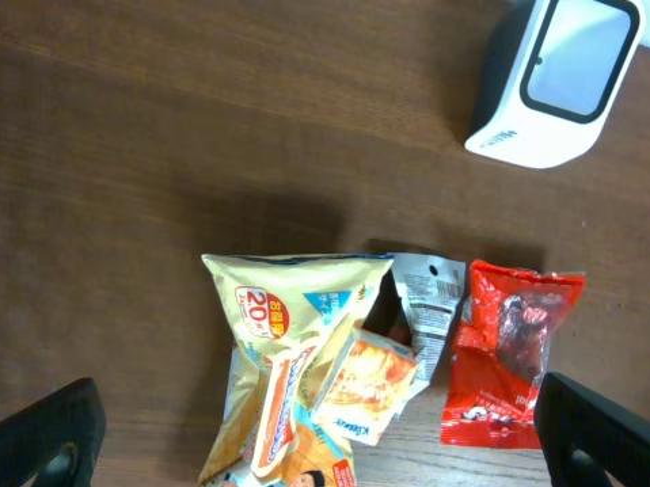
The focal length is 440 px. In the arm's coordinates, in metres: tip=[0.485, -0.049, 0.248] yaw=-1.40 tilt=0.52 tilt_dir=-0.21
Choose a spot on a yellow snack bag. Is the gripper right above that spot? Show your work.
Yellow snack bag: pixel (296, 299)
Going straight down, the gripper lands at: (258, 305)
Offset right in the image ≈ 0.024 m
Offset up in the image ≈ 0.003 m
Image right, in the arm's axes = (cos(yaw), sin(yaw)) = (cos(-1.40), sin(-1.40)) = (0.170, -0.985)
Image up, in the arm's axes = (-sin(yaw), cos(yaw)) = (0.985, 0.170)
Move = offset right × image right + offset up × image up = 0.024 × (0.170, -0.985) + 0.003 × (0.985, 0.170) = (0.007, -0.023) m
Target = tip + move = (0.485, -0.049) + (0.007, -0.023) = (0.492, -0.072) m
Length of the move = √(0.007² + (-0.023)²) = 0.024 m
Lined up (within 0.02 m)? 0.024 ≥ 0.02, so no
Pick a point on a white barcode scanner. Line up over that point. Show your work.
White barcode scanner: pixel (563, 41)
Going straight down, the gripper lands at: (258, 305)
Offset right in the image ≈ 0.213 m
Offset up in the image ≈ 0.188 m
Image right, in the arm's axes = (cos(yaw), sin(yaw)) = (cos(-1.40), sin(-1.40)) = (0.170, -0.985)
Image up, in the arm's axes = (-sin(yaw), cos(yaw)) = (0.985, 0.170)
Move = offset right × image right + offset up × image up = 0.213 × (0.170, -0.985) + 0.188 × (0.985, 0.170) = (0.221, -0.178) m
Target = tip + move = (0.485, -0.049) + (0.221, -0.178) = (0.706, -0.227) m
Length of the move = √(0.221² + (-0.178)²) = 0.284 m
Already lined up (within 0.02 m)? 0.284 ≥ 0.02, so no
